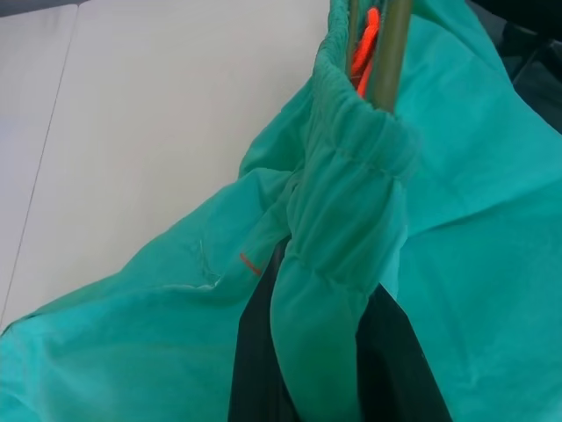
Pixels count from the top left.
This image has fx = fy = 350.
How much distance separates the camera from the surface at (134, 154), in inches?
11.5 in from the camera.
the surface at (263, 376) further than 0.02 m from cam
yes
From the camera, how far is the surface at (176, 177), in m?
Roughly 0.271 m.
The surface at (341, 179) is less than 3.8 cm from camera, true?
no
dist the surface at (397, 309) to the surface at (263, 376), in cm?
Somewhere around 2.7 cm.
